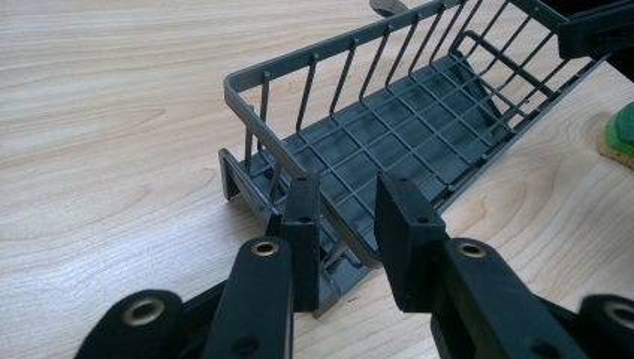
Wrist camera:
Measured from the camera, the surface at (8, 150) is 20.1 centimeters away.
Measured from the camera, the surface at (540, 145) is 30.3 centimeters away.
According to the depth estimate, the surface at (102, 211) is 19.2 centimeters from the camera.
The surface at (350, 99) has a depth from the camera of 28.6 centimeters.
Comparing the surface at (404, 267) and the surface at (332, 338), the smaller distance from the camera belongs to the surface at (404, 267).
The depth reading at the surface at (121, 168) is 21.0 centimeters.
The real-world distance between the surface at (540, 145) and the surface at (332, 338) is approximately 26.5 centimeters.
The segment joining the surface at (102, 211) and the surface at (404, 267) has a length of 18.8 centimeters.
